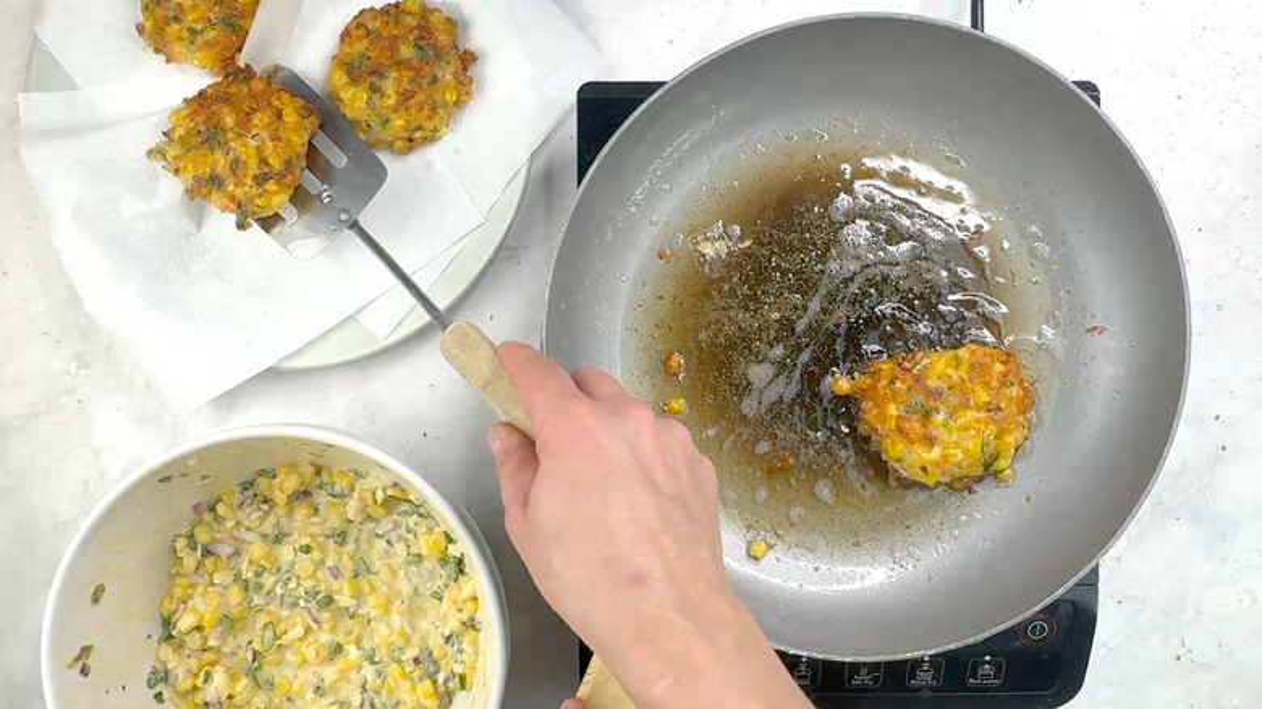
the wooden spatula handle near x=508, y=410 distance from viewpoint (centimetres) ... 58.4
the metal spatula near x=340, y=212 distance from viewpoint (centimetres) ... 70.5
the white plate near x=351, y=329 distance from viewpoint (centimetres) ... 72.3
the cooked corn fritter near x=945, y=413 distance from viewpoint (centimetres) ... 69.2
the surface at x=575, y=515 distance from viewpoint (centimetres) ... 54.9
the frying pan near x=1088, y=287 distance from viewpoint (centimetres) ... 73.3
